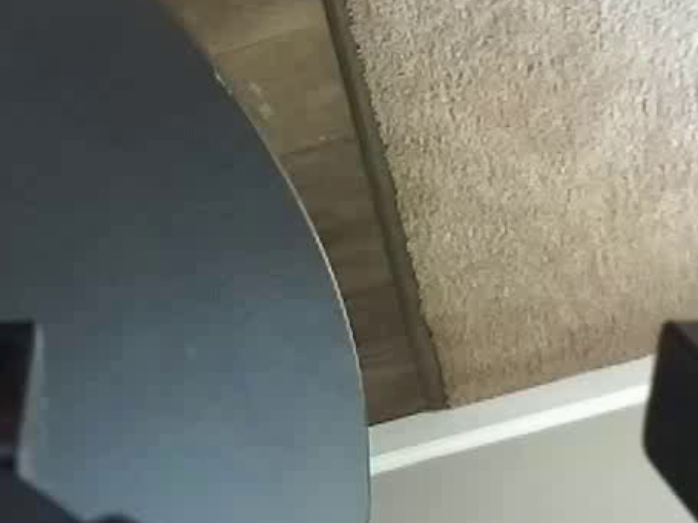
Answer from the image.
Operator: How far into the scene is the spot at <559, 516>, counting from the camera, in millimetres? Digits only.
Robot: 1465
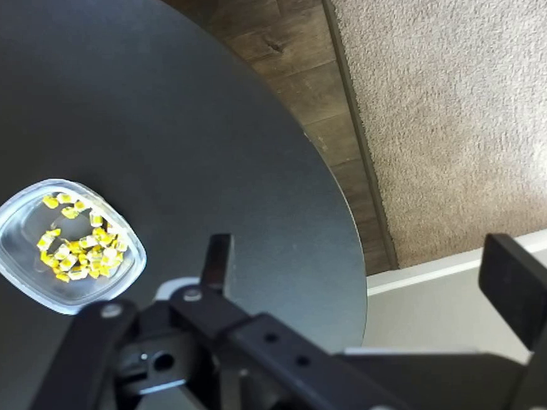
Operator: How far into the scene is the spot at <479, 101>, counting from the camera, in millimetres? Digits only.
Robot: 1345
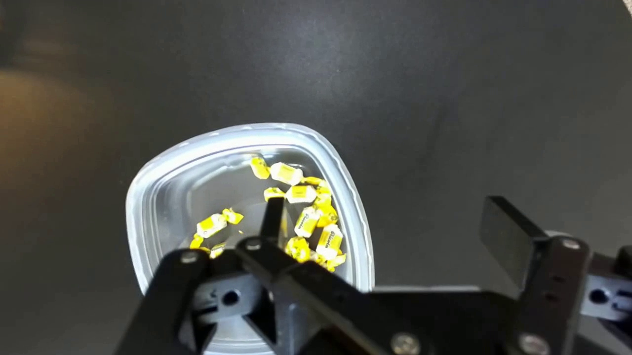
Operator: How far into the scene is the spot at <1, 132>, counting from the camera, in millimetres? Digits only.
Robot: 350
